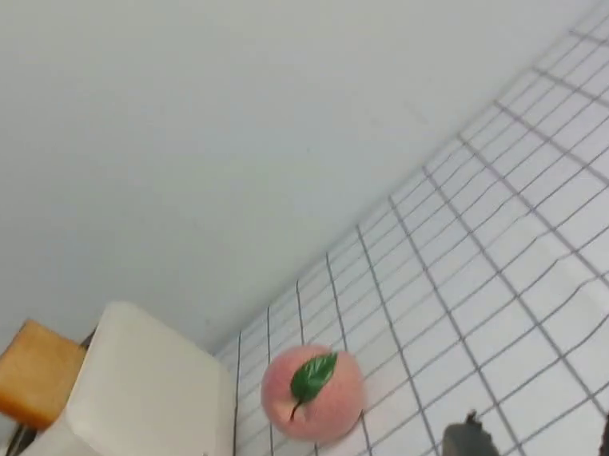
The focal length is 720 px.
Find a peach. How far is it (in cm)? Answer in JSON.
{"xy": [313, 394], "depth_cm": 49.0}
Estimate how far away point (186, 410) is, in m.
0.599
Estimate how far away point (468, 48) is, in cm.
71.2
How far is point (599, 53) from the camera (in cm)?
59.8
